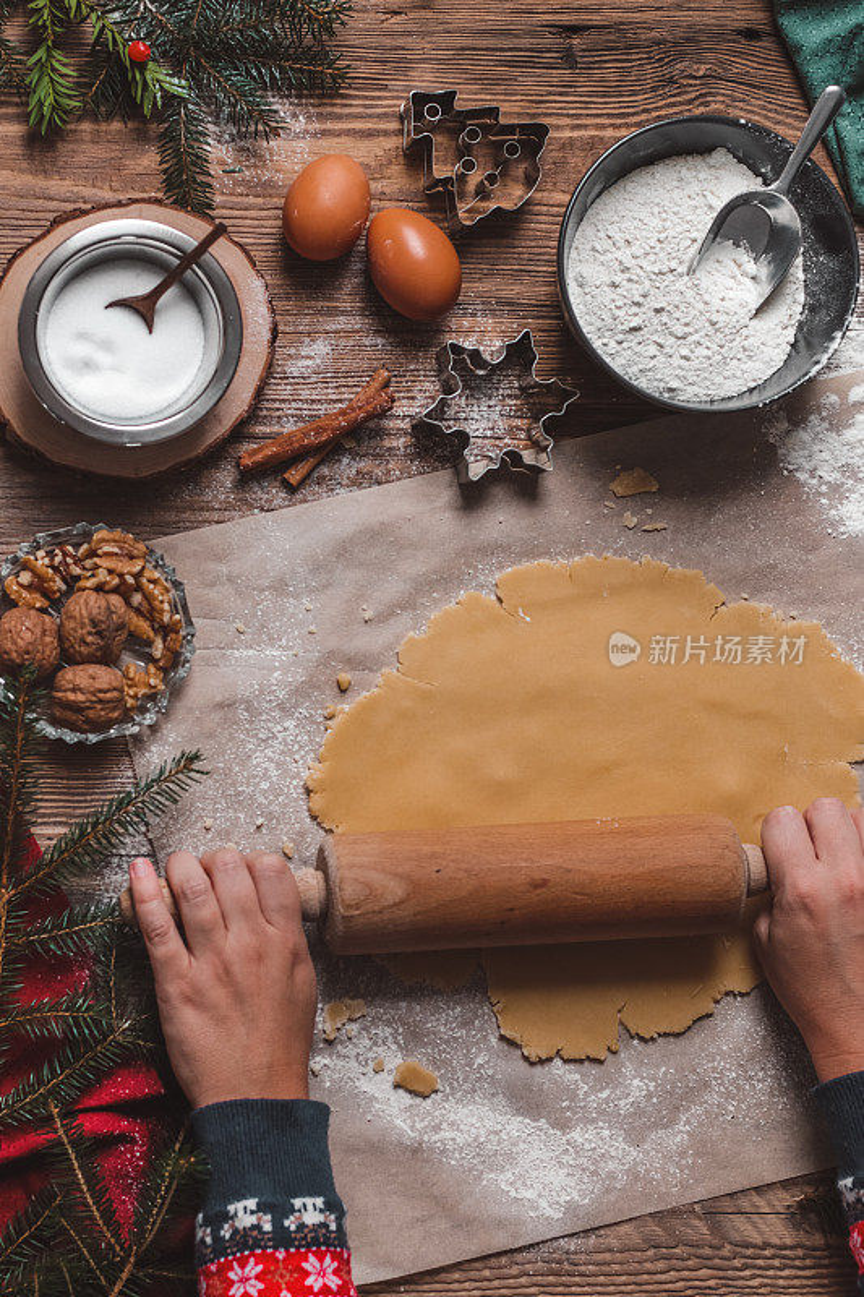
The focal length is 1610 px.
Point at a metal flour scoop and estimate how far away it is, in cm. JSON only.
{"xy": [772, 208], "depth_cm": 79.6}
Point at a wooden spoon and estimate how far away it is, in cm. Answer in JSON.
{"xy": [169, 279], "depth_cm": 76.6}
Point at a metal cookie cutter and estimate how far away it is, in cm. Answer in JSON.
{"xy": [495, 412], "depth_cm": 82.7}
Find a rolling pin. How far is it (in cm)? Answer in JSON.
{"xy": [530, 884], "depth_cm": 74.8}
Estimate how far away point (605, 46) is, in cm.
84.3
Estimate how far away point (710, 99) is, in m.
0.850
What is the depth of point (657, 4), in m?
0.846
